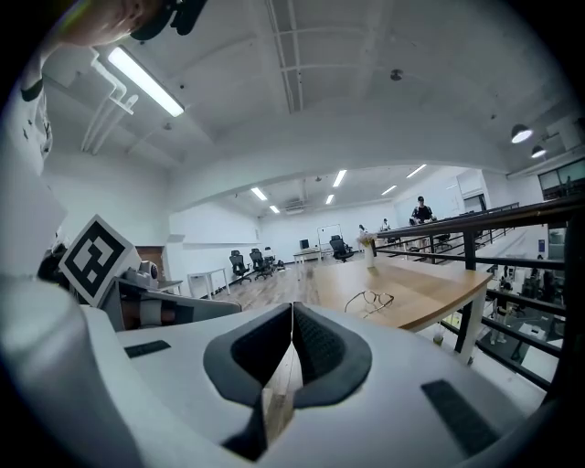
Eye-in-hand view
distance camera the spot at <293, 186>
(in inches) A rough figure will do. 184 inches.
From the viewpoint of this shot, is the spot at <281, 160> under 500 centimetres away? Yes.
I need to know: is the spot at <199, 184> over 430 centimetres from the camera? No.
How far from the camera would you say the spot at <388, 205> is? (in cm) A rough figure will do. The depth is 490 centimetres.
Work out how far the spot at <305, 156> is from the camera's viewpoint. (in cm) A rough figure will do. I'd estimate 196 centimetres.
